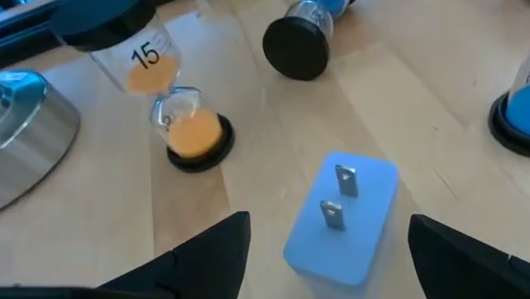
Splitting the image down the middle and listing items per half, on which half's list, left or right, does the orange sand timer near (105, 21) appear?
Options: right | left
left
To avoid crossing, the arm entering from the image's right edge should take which object, the orange sand timer near (105, 21) or the pale blue block near (336, 258)?
Options: the orange sand timer | the pale blue block
the pale blue block
If this photo were turned upside down, which would then appear higher in it: the pale blue block near (336, 258) or the orange sand timer near (105, 21)?
Options: the pale blue block | the orange sand timer
the pale blue block
